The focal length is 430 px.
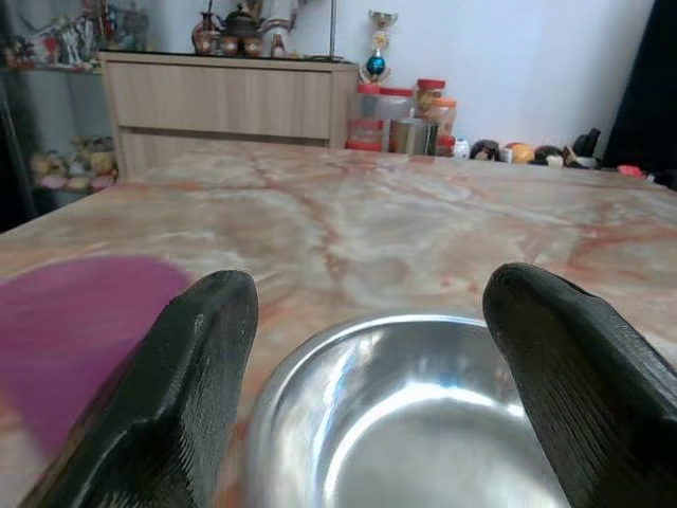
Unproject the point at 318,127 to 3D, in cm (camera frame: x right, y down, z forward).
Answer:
(-5.8, -30.4, 100.4)

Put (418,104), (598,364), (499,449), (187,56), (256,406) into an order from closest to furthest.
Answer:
(598,364)
(256,406)
(499,449)
(187,56)
(418,104)

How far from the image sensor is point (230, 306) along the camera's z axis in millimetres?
81

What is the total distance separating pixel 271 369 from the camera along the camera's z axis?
0.818 feet

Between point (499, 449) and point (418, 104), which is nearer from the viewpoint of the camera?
point (499, 449)

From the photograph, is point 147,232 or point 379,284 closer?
point 379,284

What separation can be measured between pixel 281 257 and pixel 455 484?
0.252 meters

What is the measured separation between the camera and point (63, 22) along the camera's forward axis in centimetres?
130.2

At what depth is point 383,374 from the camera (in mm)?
216

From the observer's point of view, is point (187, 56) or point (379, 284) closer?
point (379, 284)

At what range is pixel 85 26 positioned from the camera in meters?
1.296

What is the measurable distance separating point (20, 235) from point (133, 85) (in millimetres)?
742

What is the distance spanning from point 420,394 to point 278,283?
165 millimetres

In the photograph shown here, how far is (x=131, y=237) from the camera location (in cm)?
41.8

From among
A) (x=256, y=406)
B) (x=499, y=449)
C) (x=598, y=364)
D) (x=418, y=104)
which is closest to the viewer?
(x=598, y=364)

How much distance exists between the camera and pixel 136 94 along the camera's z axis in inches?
40.21

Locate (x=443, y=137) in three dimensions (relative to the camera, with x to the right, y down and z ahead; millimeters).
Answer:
(315, -378, 1349)

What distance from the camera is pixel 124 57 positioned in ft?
3.236

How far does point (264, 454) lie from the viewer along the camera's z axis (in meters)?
0.153

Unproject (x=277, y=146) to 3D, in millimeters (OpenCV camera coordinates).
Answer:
(-133, -222, 862)

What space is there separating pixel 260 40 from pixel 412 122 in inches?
18.30

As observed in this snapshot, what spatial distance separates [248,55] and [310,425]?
1020 mm

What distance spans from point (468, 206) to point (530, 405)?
51.7 centimetres
